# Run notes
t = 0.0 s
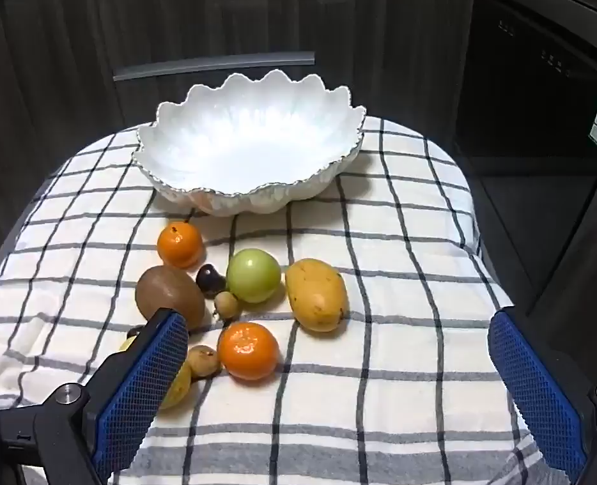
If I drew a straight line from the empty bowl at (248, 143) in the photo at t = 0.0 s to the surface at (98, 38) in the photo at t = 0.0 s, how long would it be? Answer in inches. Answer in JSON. {"estimate_in": 29.1}
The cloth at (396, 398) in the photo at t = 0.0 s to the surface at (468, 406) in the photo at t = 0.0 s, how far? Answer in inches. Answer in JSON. {"estimate_in": 2.3}
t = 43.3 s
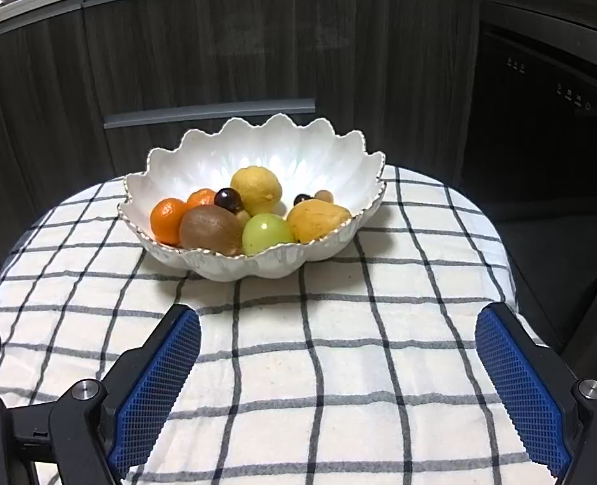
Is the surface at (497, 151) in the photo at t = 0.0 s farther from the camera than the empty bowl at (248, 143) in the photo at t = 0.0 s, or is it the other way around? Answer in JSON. {"estimate": "surface at (497, 151) in the photo at t = 0.0 s"}
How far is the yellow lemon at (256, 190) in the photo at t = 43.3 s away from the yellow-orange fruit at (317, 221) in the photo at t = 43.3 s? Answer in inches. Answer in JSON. {"estimate_in": 3.4}
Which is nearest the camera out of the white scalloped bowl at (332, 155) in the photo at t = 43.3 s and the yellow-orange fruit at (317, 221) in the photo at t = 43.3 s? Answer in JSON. {"estimate": "yellow-orange fruit"}
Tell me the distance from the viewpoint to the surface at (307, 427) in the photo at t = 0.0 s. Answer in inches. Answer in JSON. {"estimate_in": 10.7}
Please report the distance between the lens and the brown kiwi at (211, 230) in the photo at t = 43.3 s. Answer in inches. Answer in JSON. {"estimate_in": 14.2}
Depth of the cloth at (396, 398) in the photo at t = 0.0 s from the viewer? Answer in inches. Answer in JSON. {"estimate_in": 11.1}
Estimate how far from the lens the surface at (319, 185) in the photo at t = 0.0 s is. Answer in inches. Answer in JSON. {"estimate_in": 15.7}
